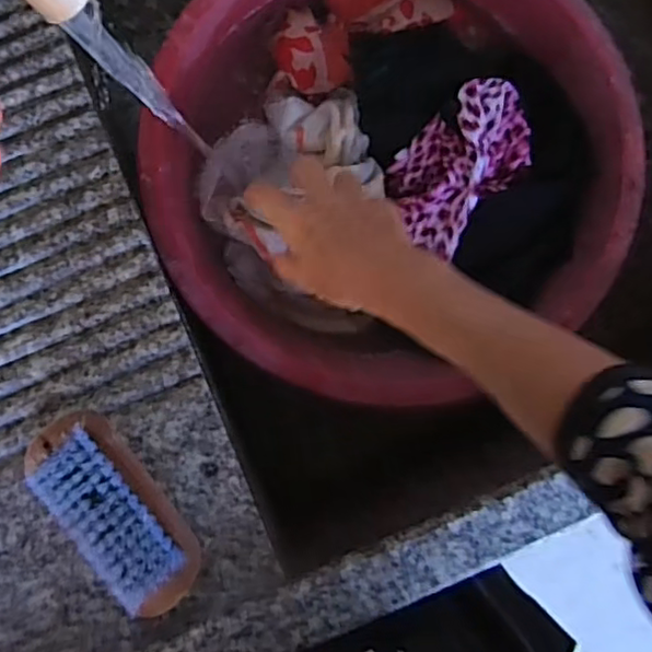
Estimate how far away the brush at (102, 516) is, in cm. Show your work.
Edges: (46, 425), (181, 601)
Physical size parallel to the image plane ≈ 14.2 cm
Size in the image = √((181 − 46)² + (601 − 425)²) = 222 px
Focal length ≈ 700 px
Distance = focal length × physical size ÷ size in the image = 700 × 14.2 ÷ 222 = 44.8 cm
